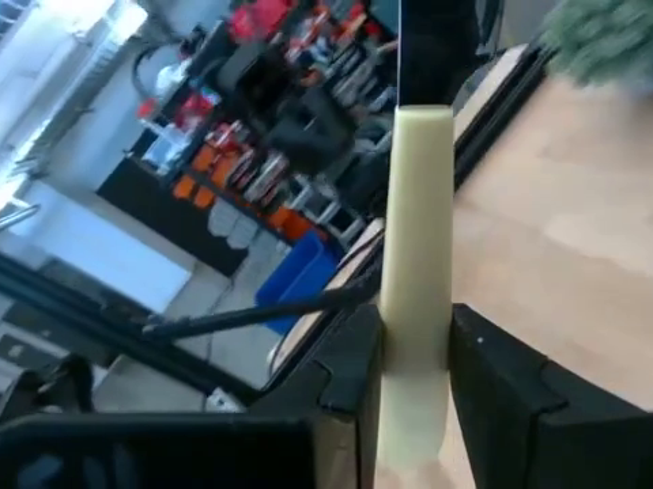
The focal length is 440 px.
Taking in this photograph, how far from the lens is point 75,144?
4659 mm

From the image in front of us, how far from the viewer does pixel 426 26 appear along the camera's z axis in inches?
3.90

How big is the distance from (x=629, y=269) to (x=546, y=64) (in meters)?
0.424

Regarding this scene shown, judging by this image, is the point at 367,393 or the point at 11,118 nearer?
the point at 367,393

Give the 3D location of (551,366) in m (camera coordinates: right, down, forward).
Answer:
(0.037, 0.020, 0.068)

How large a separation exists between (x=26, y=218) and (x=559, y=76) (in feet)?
16.963

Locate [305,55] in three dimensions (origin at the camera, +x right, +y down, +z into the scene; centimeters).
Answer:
(-9.5, -91.2, 212.6)

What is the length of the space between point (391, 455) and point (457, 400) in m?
0.023

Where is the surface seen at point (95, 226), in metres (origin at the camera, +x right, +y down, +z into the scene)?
(-2.340, -0.187, 4.708)

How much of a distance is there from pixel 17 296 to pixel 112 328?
0.109 meters

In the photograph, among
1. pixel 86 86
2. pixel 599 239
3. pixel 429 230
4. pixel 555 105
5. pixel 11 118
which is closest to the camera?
pixel 429 230

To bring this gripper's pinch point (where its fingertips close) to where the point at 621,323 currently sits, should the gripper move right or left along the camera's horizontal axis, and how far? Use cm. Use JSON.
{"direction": "right", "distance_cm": 21.1}

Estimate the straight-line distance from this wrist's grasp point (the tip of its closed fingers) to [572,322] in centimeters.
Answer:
32.0

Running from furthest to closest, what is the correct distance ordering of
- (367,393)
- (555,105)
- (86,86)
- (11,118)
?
(86,86) → (11,118) → (555,105) → (367,393)

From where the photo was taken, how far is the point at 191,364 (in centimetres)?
62.8

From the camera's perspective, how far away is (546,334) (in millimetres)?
374

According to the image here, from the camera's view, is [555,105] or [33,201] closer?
[555,105]

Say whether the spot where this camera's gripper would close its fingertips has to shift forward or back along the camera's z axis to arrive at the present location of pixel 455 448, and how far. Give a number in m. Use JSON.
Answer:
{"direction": "forward", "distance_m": 0.274}

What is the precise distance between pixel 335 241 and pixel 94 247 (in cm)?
333.2

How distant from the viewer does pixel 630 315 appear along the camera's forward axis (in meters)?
0.319

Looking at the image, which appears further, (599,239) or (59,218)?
(59,218)

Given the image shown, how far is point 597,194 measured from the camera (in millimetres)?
418

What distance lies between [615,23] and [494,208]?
23.8 cm

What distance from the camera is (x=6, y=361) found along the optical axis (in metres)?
4.751

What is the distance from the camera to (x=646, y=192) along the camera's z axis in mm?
372

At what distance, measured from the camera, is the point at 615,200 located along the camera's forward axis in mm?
396

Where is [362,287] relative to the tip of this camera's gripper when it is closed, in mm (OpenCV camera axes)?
(35, 46, 554)
